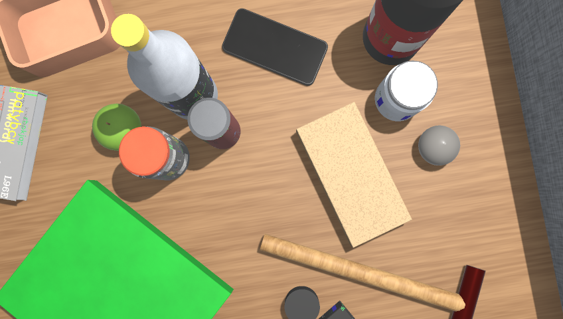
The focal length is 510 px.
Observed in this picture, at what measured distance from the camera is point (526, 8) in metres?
0.686

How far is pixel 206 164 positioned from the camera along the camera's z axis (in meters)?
0.750

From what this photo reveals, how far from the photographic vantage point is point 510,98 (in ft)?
2.454

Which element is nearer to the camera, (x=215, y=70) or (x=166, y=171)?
(x=166, y=171)

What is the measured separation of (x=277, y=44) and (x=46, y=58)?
326mm

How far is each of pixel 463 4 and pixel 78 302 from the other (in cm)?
70.4

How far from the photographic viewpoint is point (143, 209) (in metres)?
0.748

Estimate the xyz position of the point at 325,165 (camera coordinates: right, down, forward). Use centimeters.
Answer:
(6.2, 0.9, 71.0)

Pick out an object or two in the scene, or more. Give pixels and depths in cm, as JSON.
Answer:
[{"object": "cap", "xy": [301, 304], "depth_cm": 70.8}, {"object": "phone", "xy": [275, 46], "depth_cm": 75.2}, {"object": "can", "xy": [214, 123], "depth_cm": 61.9}, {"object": "jar", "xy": [406, 90], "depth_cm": 64.8}]

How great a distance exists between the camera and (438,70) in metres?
0.753

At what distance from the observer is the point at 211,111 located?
62.0cm

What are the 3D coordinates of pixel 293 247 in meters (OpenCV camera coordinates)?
(0.016, 0.124, 0.716)

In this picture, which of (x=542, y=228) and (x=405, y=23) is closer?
(x=405, y=23)

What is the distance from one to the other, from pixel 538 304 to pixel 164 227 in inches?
21.74

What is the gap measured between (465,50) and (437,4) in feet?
0.857

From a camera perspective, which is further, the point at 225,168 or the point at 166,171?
the point at 225,168

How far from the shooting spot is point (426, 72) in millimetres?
649

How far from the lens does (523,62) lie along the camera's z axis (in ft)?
2.359
